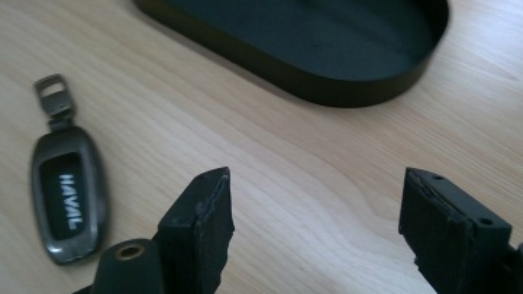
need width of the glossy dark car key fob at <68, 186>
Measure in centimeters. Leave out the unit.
4

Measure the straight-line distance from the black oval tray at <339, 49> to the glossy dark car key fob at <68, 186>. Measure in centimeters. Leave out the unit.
21

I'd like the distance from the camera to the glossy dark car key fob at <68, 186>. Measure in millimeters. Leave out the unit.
186

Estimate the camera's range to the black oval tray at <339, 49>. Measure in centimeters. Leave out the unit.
25

